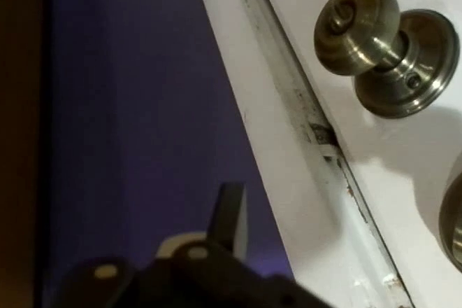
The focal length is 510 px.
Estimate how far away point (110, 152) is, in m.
0.524
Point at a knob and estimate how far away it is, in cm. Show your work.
Pixel: (379, 45)
Edge pixels: (317, 18), (447, 83)
Size in the image = sqrt((447 - 317)^2 + (83 - 18)^2) = 145 px
Actual size ≈ 7.9 cm
Depth = focal length * actual size / size in the image = 510 * 7.9 / 145 = 27.8 cm
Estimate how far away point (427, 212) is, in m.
0.263
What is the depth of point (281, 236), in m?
0.302
